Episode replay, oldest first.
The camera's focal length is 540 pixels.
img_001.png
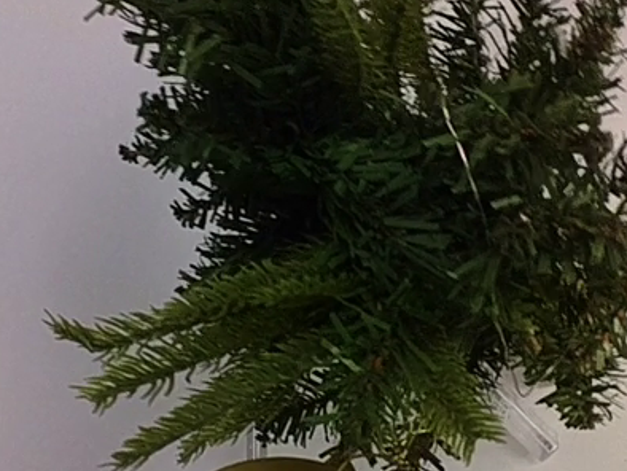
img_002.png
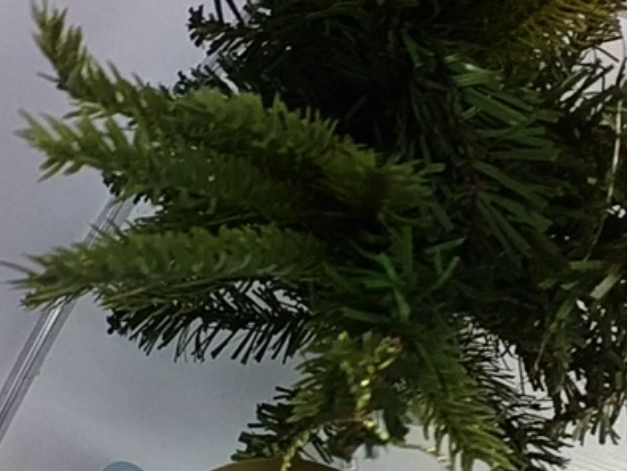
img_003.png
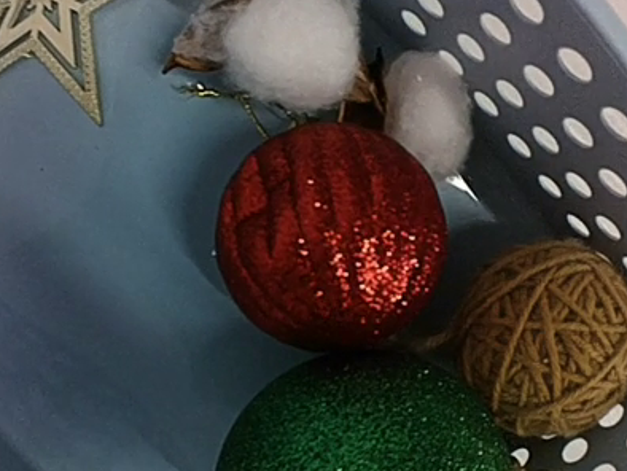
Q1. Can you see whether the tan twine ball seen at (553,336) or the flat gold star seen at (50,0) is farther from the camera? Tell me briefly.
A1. The flat gold star is further.

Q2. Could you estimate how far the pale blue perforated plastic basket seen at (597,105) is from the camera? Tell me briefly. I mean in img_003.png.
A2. The depth is 9.9 centimetres.

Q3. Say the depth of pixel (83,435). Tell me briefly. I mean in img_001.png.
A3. Looks like 43.3 centimetres.

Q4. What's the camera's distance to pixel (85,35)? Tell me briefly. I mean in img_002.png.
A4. Depth: 46.5 centimetres.

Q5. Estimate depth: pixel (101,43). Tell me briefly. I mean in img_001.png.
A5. Estimated at 56.4 centimetres.

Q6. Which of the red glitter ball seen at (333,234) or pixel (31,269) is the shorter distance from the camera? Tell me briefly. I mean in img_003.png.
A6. The red glitter ball seen at (333,234) is nearer.

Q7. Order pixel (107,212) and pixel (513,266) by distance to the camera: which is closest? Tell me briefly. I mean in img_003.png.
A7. Pixel (513,266) is closest.

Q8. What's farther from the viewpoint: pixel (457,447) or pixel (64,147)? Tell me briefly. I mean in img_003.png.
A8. Pixel (64,147) is farther.

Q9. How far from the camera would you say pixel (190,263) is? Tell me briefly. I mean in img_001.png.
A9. 59.2 centimetres, roughly.

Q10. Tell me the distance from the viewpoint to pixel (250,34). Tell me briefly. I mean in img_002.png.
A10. It's about 15.6 centimetres away.

